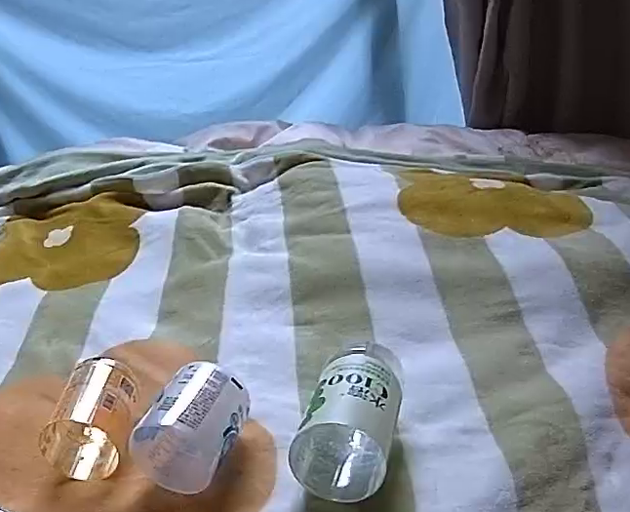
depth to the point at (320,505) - 36.4 centimetres
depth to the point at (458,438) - 42.2 centimetres
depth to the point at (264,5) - 119.2 centimetres
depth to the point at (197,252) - 68.7 centimetres
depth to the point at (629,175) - 91.2 centimetres
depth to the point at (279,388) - 47.8 centimetres
